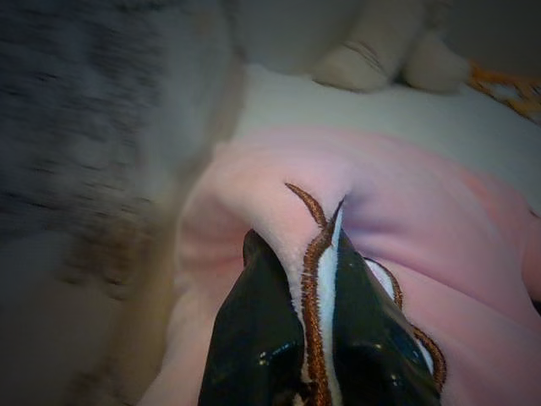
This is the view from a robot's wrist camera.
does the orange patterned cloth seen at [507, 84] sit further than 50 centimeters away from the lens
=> yep
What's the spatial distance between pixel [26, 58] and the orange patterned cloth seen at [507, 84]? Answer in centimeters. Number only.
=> 150.3
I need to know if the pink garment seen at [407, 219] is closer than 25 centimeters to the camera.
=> yep
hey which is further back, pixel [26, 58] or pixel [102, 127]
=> pixel [102, 127]
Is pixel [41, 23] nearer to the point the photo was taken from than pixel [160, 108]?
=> yep
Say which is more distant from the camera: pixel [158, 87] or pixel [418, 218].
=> pixel [158, 87]
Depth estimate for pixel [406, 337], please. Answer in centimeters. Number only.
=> 5.8
